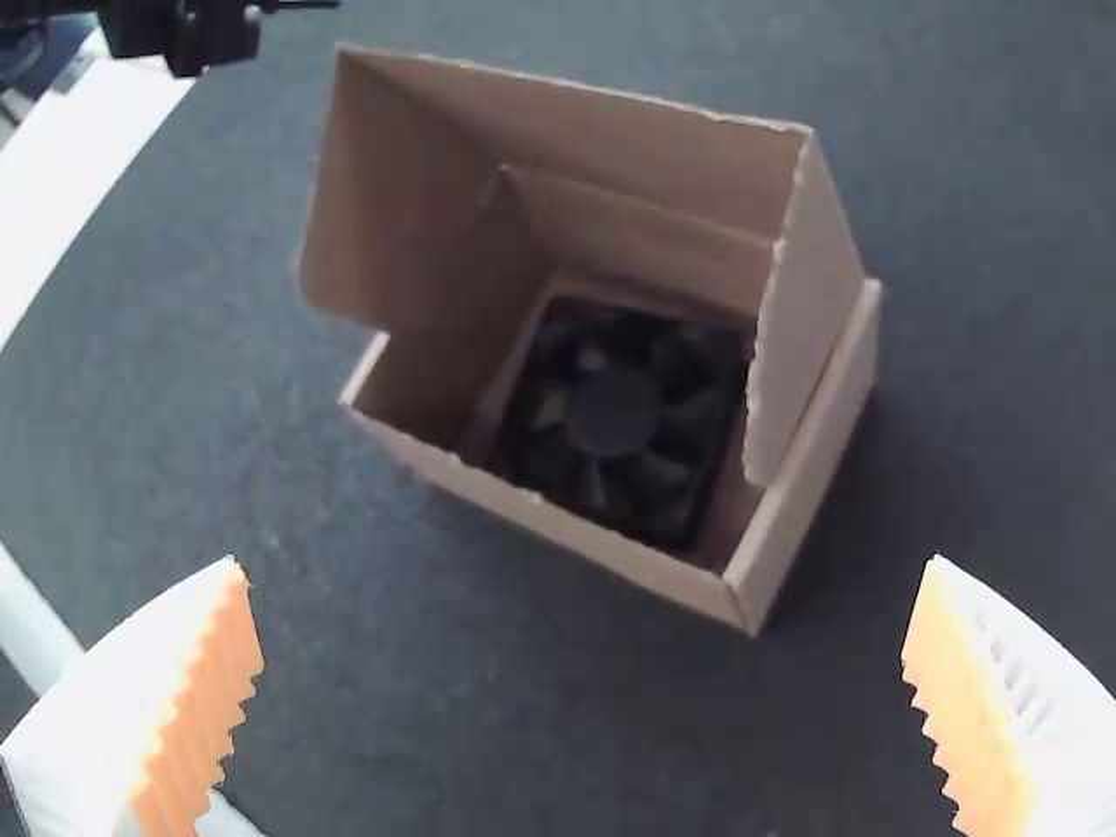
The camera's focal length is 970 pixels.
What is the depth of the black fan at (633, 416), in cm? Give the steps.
Real span ≈ 9.3 cm
Edges: (520, 378), (723, 447)
Apparent span = sqrt((723 - 520)^2 + (447 - 378)^2) = 214 px
Distance from the camera = focal length * real span / apparent span = 970 * 9.3 / 214 = 42.2 cm
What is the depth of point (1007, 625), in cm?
11.7
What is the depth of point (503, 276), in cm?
43.5
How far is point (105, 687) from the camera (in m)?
0.105
